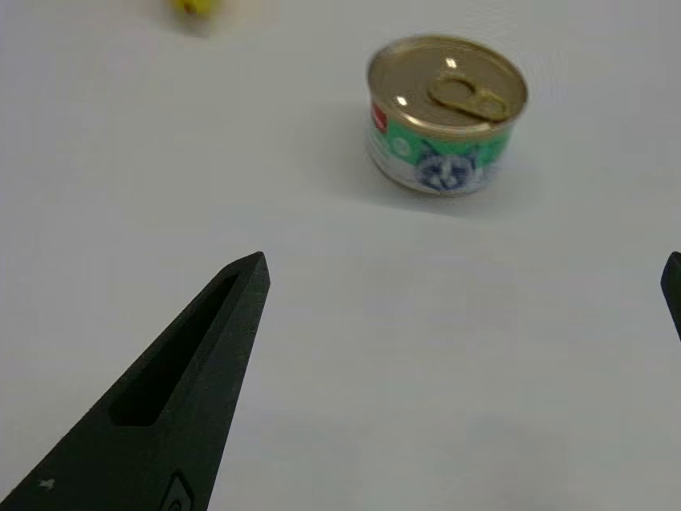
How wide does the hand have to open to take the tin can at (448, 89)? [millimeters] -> 63 millimeters
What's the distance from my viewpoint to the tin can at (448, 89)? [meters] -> 0.221 meters
